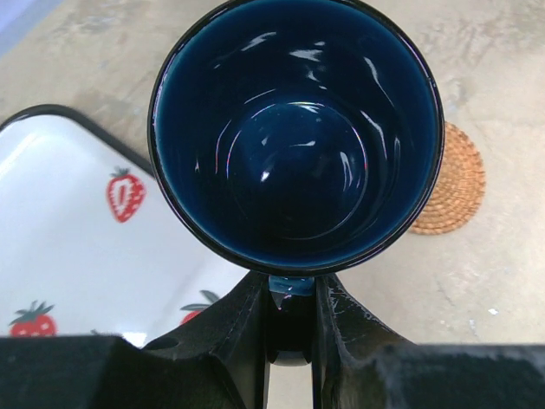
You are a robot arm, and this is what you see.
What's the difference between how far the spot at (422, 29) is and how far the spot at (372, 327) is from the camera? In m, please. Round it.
0.27 m
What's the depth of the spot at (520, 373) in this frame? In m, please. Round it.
0.03 m
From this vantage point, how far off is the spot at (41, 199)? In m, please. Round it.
0.31 m
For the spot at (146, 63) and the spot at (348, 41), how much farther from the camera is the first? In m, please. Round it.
0.22 m
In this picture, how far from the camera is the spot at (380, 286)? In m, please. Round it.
0.30 m
